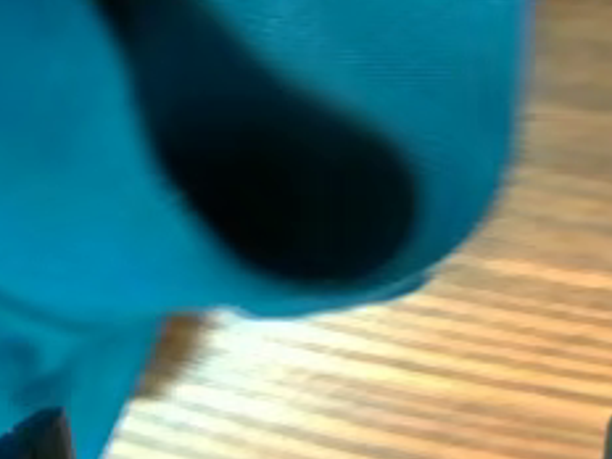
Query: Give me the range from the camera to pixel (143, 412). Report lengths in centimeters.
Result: 23.1 centimeters.
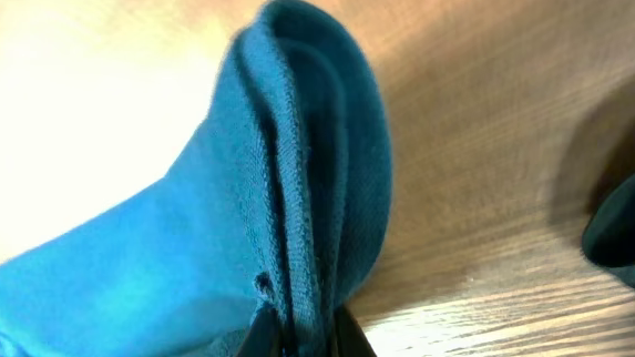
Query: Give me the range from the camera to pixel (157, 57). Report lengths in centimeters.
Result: 23.4 centimeters.
